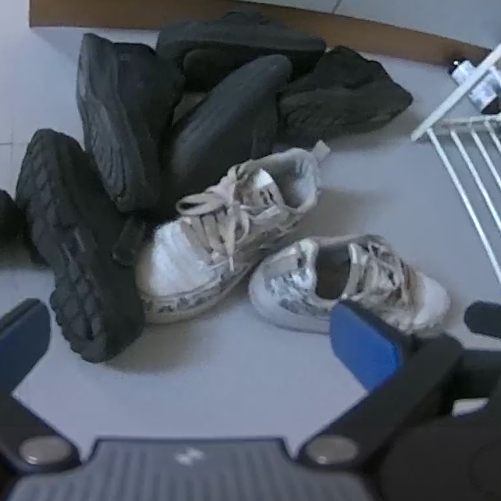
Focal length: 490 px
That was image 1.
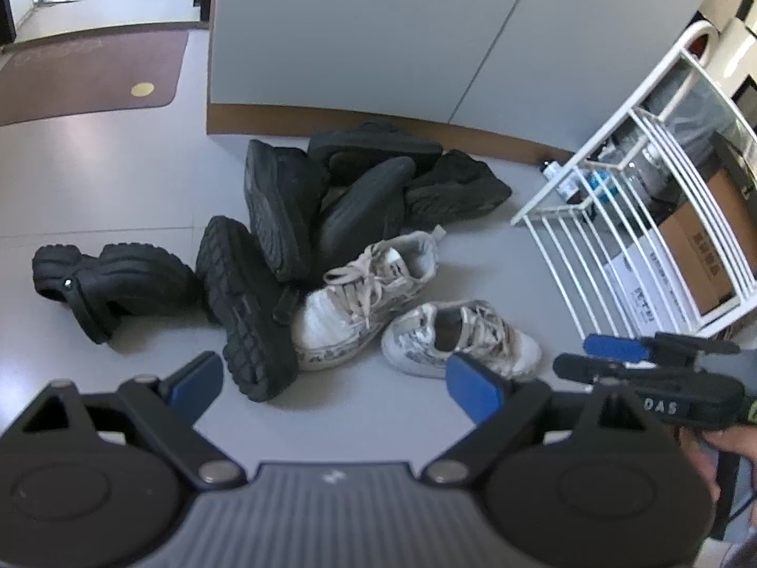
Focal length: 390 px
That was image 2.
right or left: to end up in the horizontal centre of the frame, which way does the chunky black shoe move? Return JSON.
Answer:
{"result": "right"}
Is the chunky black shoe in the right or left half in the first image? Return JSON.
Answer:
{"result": "left"}
